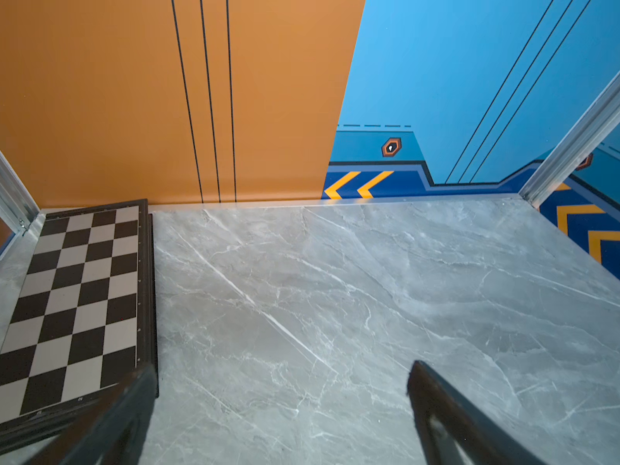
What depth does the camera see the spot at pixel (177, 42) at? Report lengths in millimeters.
359
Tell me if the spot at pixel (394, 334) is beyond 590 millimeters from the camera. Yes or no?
no
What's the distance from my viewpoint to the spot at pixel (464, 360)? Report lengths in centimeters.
40
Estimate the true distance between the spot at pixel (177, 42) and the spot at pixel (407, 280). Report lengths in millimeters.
515
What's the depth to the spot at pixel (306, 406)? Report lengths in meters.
0.32
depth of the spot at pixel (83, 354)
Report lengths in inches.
11
